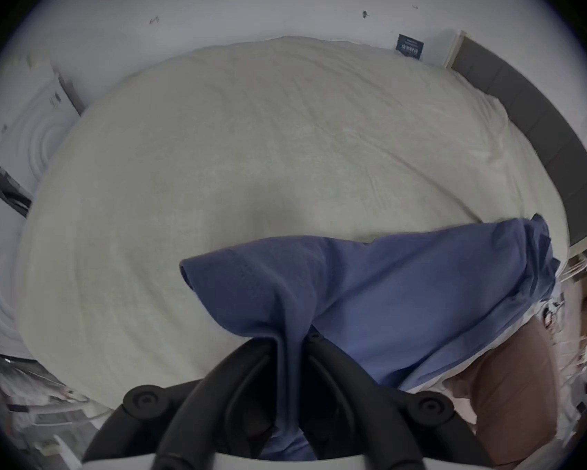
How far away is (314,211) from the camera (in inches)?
8.22

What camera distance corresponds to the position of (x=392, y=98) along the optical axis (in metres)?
0.319

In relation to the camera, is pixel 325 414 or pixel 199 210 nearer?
pixel 325 414

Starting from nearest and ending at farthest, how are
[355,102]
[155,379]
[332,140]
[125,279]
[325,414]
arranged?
[325,414] → [155,379] → [125,279] → [332,140] → [355,102]

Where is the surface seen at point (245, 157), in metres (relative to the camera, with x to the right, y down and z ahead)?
(-0.062, -0.101, 0.236)

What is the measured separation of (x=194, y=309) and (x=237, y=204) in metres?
0.120

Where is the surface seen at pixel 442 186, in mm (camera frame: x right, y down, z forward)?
(224, -75, 233)

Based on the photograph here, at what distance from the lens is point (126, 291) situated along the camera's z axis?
17.0cm

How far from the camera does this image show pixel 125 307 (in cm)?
16.3

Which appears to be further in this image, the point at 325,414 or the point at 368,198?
the point at 368,198

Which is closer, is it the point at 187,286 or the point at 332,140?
the point at 187,286

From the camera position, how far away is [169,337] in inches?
6.17

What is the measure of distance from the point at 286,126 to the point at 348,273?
0.221 m

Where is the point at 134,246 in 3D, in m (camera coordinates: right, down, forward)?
(-0.197, 0.012, 0.190)

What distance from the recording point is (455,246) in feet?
0.626

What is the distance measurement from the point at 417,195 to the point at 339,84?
294mm

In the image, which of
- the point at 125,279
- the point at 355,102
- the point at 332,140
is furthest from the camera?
the point at 355,102

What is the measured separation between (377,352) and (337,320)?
0.055 metres

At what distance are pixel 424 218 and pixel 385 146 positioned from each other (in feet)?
0.399

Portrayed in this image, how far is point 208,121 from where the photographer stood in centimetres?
27.0

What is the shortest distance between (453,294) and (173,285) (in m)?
0.314

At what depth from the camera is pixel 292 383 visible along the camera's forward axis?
77 mm

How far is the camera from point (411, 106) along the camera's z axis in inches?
12.46
